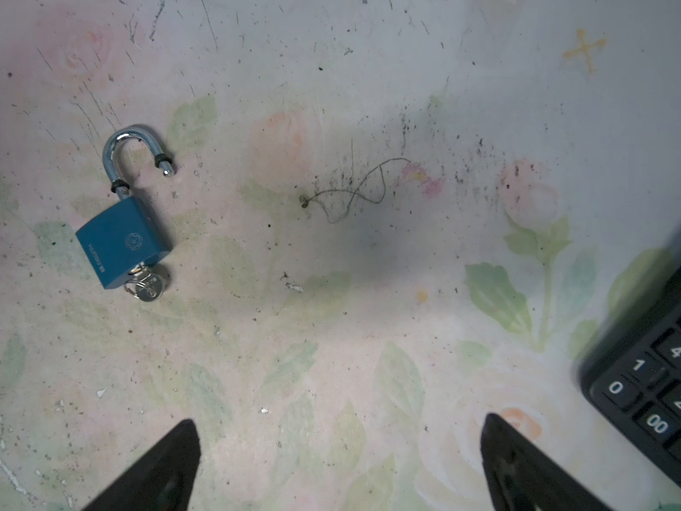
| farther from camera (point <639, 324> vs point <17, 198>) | point <17, 198> |
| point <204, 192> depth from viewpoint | 19.3 centimeters |
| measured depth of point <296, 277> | 18.8 centimeters |
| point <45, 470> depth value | 19.0 centimeters |
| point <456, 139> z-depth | 18.8 centimeters |
